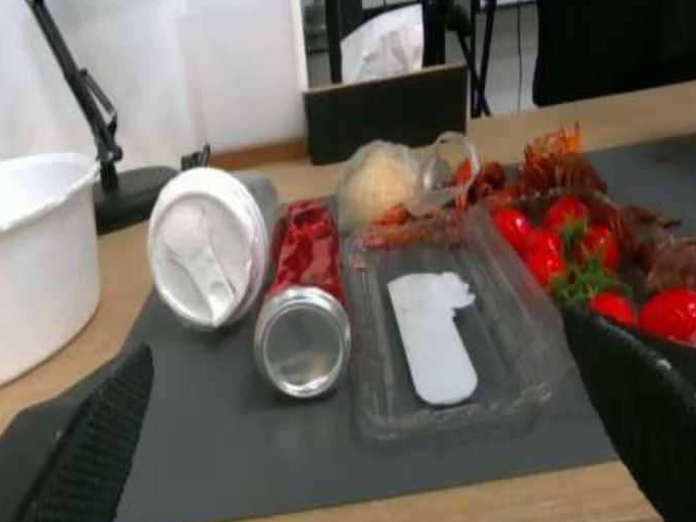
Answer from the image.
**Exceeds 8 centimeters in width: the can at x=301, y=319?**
no

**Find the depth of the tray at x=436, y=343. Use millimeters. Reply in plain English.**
The range from the camera to the tray at x=436, y=343 is 313 millimeters.

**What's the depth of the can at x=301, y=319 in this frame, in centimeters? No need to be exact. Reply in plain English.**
Measured from the camera, the can at x=301, y=319 is 28 centimeters away.

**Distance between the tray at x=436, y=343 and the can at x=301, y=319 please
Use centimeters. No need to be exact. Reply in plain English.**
As the crow flies, the tray at x=436, y=343 to the can at x=301, y=319 is 9 centimeters.

